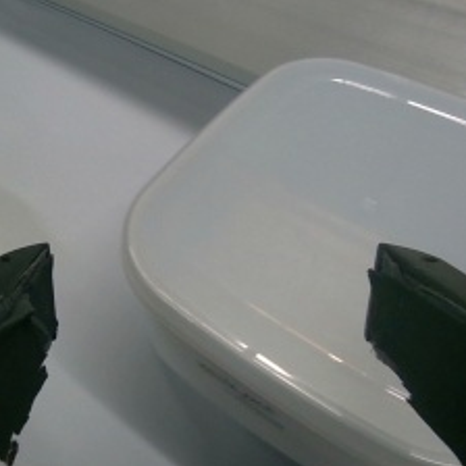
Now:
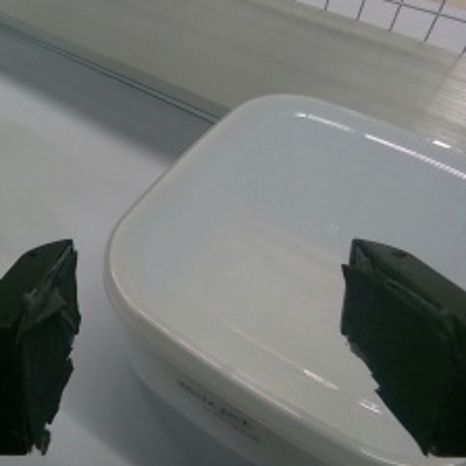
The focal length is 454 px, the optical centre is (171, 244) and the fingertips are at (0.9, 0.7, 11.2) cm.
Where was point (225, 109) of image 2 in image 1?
[251, 74]
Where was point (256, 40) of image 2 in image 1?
[287, 0]
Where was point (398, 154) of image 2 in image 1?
[445, 123]
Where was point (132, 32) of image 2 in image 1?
out of view
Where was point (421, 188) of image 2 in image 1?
out of view
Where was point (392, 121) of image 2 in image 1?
[439, 86]
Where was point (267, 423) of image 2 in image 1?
[290, 411]
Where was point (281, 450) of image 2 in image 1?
[305, 438]
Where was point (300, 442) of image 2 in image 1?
[325, 433]
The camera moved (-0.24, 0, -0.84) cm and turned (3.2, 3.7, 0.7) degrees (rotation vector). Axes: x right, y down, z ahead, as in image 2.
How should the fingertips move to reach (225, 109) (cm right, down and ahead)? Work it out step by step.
In image 1: (251, 74)
Lens distortion: small
Corrected for the turn = (251, 74) rotated by (-3.2, -3.7, -0.7) degrees = (218, 103)
Shift in x = 218 - 225 = -7 px, too small to triangulate
Estimated depth: about 26.3 cm
Right of the camera = (x - centre x) * depth / focal length = (225 - 171) * 26.3 / 454 = 3.1 cm
Down from the camera = (y - centre y) * depth / focal length = (109 - 244) * 26.3 / 454 = -7.8 cm
From the fingertips = (right, down, depth) - fingertips = (3.1, -7.8, 26.3) - (0.9, 0.7, 11.2) = (2.2, -8.5, 15.1) cm
Would closing now pinch that exact spot? no
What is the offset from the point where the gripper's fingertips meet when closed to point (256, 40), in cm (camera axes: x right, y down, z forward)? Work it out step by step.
In image 1: (287, 0)
Lens distortion: small
Corrected for the turn = (287, 0) rotated by (-3.2, -3.7, -0.7) degrees = (251, 34)
Shift in y = 34 - 40 = -6 px, too small to triangulate
Estimated depth: about 31.1 cm
Right of the camera = (x - centre x) * depth / focal length = (256 - 171) * 31.1 / 454 = 5.8 cm
Down from the camera = (y - centre y) * depth / focal length = (40 - 244) * 31.1 / 454 = -14.0 cm
From the fingertips = (right, down, depth) - fingertips = (5.8, -14.0, 31.1) - (0.9, 0.7, 11.2) = (4.9, -14.7, 19.9) cm
Would closing now pinch that exact spot? no
